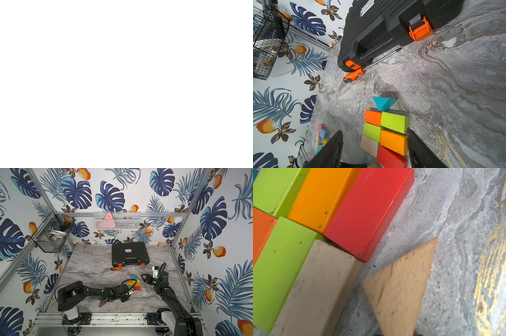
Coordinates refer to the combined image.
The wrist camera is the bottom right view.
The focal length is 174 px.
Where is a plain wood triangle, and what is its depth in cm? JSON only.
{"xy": [399, 295], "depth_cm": 8.9}
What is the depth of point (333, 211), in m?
0.10
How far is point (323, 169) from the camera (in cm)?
11.0
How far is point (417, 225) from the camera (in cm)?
11.0
